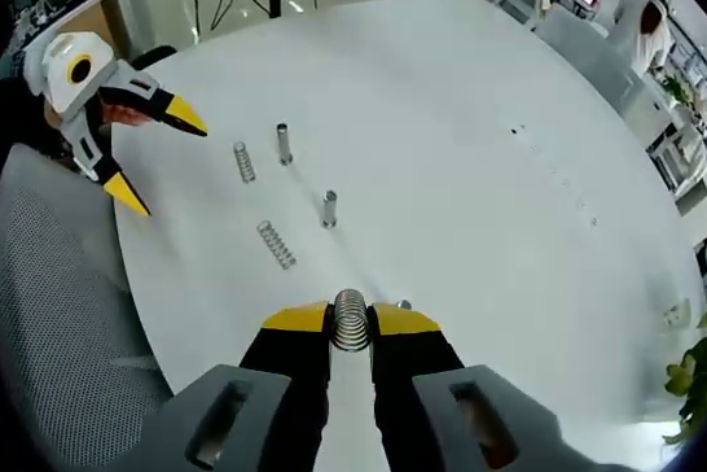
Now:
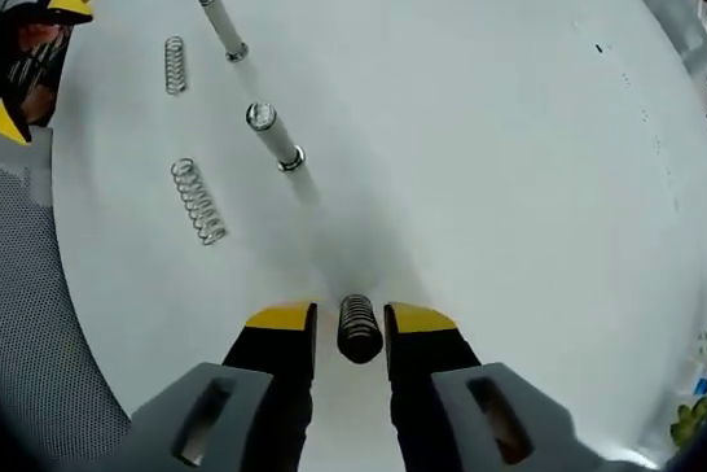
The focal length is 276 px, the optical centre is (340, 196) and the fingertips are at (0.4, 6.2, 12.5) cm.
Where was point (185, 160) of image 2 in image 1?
[265, 221]
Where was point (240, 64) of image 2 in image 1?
[289, 166]
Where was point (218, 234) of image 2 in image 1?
[292, 262]
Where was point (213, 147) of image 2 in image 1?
[280, 215]
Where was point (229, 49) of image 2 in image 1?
[282, 157]
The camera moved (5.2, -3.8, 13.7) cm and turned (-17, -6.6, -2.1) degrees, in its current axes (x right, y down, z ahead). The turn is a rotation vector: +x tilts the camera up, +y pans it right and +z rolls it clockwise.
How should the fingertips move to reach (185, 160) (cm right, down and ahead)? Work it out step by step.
In image 1: (265, 221)
Lens distortion: too large to triangulate
Depth by eye ≈ 15.9 cm
Right of the camera ≈ -10.1 cm
Down from the camera ≈ -2.3 cm
Offset = (right, down, depth) − fingertips = (-10.1, -2.3, 15.9) − (0.4, 6.2, 12.5) = (-10.5, -8.5, 3.4) cm
Would closing now pinch that exact spot? no
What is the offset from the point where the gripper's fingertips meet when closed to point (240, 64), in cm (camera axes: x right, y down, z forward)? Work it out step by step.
In image 1: (289, 166)
Lens distortion: too large to triangulate
Depth by eye ≈ 17.7 cm
Right of the camera ≈ -7.3 cm
Down from the camera ≈ -9.7 cm
Offset = (right, down, depth) − fingertips = (-7.3, -9.7, 17.7) − (0.4, 6.2, 12.5) = (-7.7, -15.9, 5.2) cm
Would closing now pinch that exact spot? no
